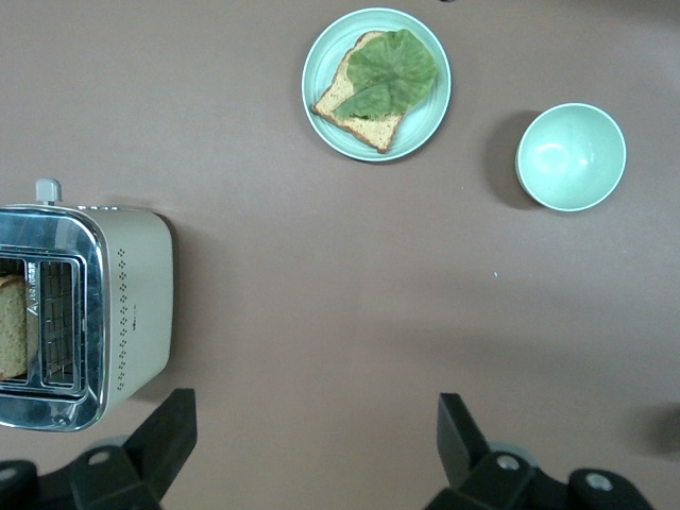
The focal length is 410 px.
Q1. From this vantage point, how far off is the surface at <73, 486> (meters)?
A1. approx. 0.097m

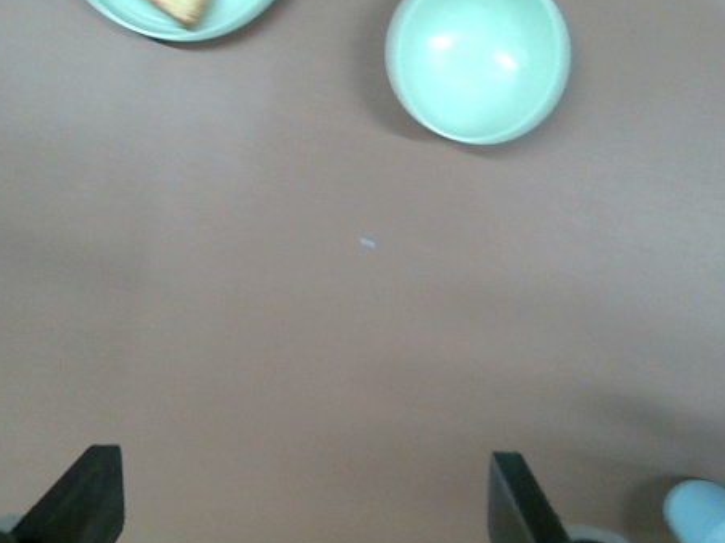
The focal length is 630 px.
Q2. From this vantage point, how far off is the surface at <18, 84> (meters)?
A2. approx. 0.529m

